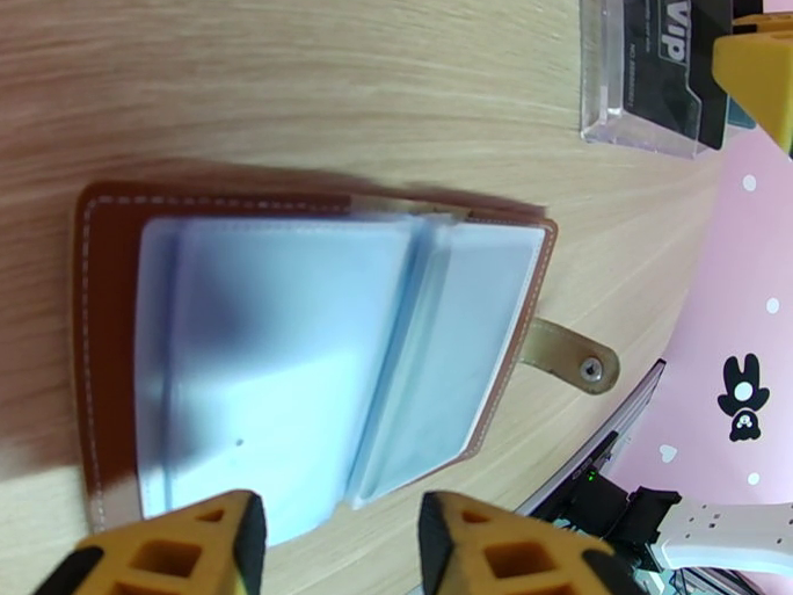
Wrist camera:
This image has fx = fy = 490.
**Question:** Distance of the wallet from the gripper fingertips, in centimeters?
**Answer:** 3.5cm

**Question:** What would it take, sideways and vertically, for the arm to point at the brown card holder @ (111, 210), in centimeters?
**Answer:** left: 3.8cm and up: 6.0cm

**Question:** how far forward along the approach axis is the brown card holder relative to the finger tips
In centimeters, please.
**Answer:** 1.1cm

